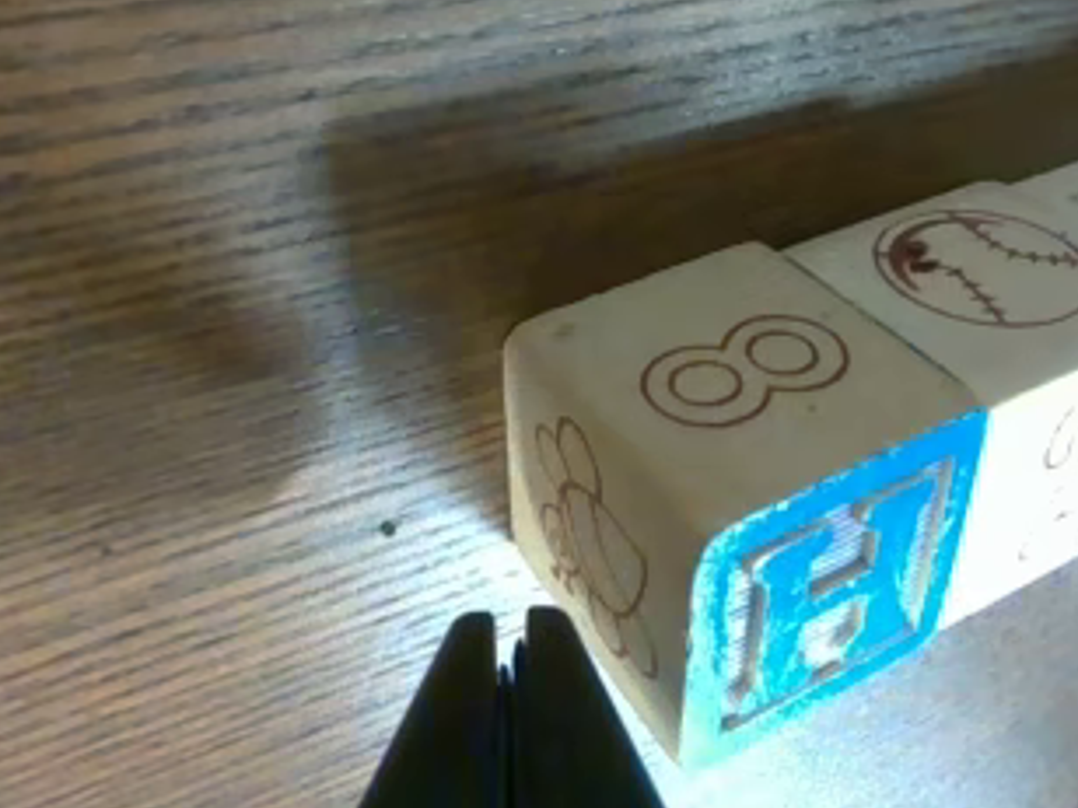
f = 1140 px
Prompt: Let's figure out how wide the faintly marked block at pixel (x=740, y=435) is.
Response: About 4.1 centimetres

Prompt: How far is the faintly marked block at pixel (x=740, y=435) from me, looking through this camera?
Response: About 9.1 centimetres

